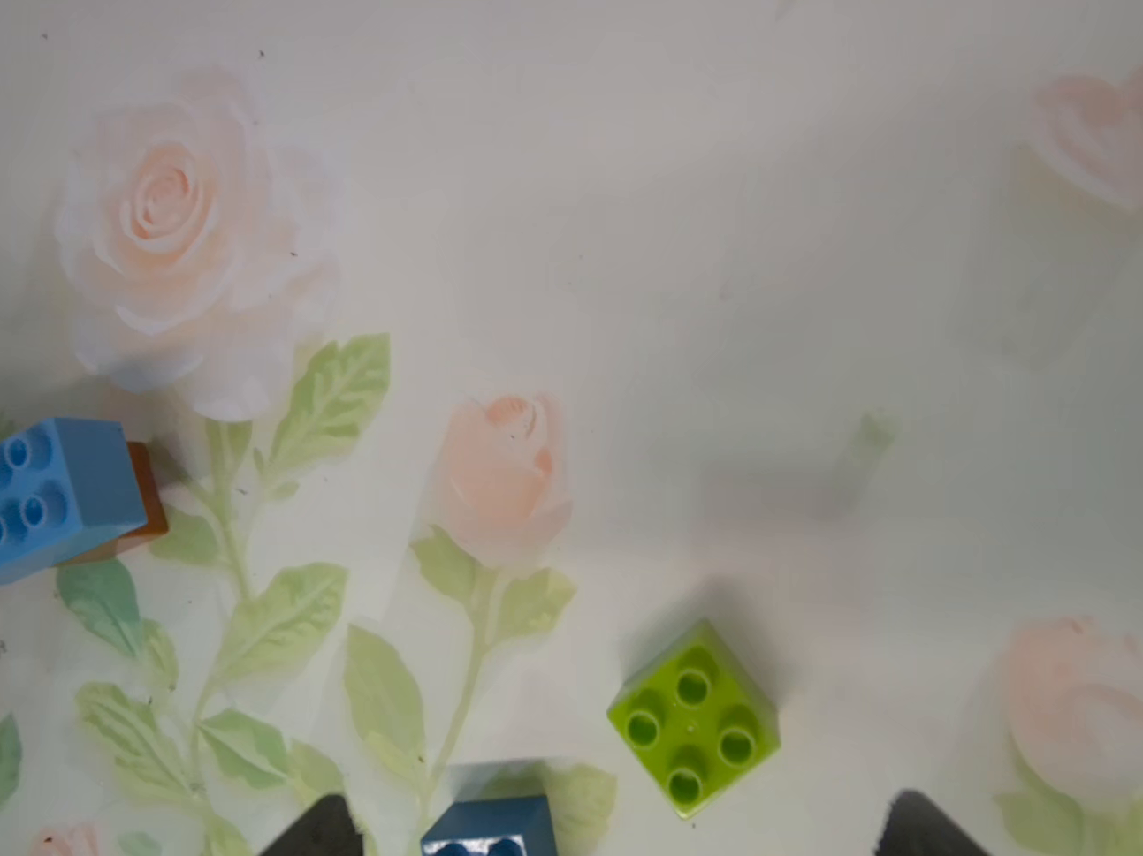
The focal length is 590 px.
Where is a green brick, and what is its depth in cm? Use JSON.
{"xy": [689, 712], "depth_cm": 15.3}
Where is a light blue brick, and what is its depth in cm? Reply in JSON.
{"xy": [41, 499], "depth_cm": 17.0}
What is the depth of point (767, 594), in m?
0.166
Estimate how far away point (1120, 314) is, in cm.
14.6
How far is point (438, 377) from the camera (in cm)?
18.8
